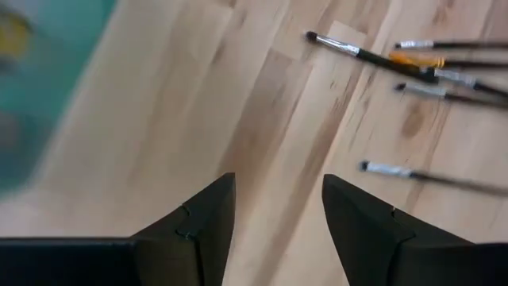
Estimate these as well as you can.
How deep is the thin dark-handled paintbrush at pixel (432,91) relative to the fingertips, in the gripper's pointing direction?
around 15.6 centimeters
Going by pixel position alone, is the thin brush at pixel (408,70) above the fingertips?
yes
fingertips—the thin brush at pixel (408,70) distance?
around 21.4 centimeters
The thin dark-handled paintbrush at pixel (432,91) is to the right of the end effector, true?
yes
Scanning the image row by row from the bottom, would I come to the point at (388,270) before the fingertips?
yes
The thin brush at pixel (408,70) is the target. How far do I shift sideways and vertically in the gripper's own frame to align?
right by 13.7 centimeters, then up by 3.9 centimeters
